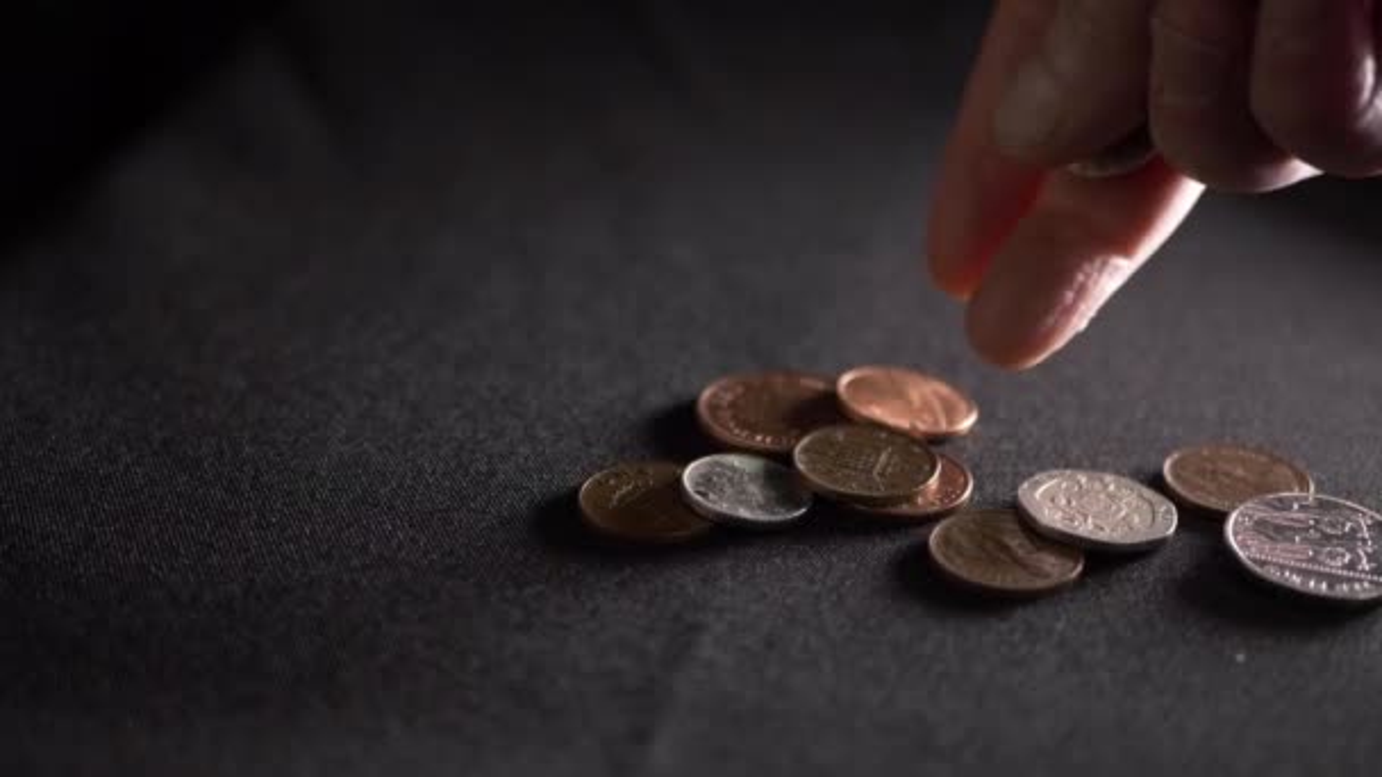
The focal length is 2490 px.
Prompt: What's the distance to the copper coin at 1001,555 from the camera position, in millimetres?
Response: 329 mm

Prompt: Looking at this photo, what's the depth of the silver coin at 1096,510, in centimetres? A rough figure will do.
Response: 34 cm

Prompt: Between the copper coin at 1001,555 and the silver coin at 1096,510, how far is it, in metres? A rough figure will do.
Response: 0.02 m

